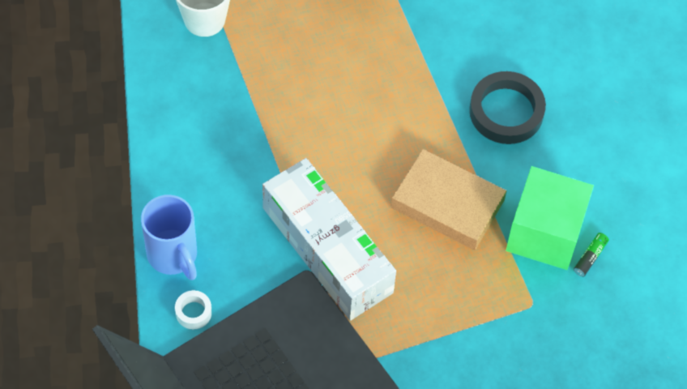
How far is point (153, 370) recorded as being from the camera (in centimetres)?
221.0

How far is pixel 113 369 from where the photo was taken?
3.274 meters

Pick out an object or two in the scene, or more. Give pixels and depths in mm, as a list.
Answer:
- box (328,238): 2339 mm

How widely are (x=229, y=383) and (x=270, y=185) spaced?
0.884ft

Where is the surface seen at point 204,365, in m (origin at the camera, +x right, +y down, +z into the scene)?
(-0.180, 0.221, 2.315)

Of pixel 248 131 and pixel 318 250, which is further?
pixel 248 131

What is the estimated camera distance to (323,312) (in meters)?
2.355

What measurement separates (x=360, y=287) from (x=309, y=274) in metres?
0.101

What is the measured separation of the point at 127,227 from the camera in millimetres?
3412

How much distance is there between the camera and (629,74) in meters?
2.558

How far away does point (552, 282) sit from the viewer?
2.399m

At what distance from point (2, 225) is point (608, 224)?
1398 mm

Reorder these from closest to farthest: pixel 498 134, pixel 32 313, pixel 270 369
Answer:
pixel 270 369 < pixel 498 134 < pixel 32 313

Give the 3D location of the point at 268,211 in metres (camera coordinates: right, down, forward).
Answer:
(-0.102, 0.024, 2.422)

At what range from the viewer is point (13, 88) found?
3.549 meters

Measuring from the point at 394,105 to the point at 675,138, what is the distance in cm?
39.8

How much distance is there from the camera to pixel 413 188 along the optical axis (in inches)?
95.42

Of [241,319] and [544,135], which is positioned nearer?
[241,319]
